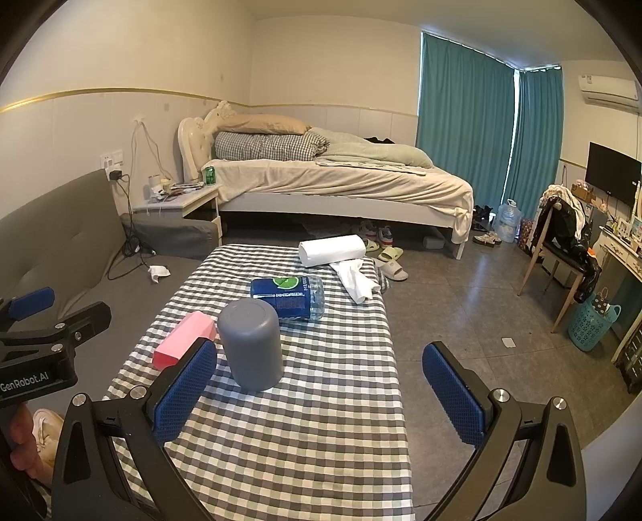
> Give the depth of the spot at pixel (403, 473) relative to the camera. Roughly is fine.
7 in.
> Find which of the spot at pixel (467, 381) and the spot at pixel (514, 225) lies farther from the camera.
The spot at pixel (514, 225).
> Is the spot at pixel (228, 185) located more distant from the camera compared to the spot at pixel (271, 461)?
Yes.
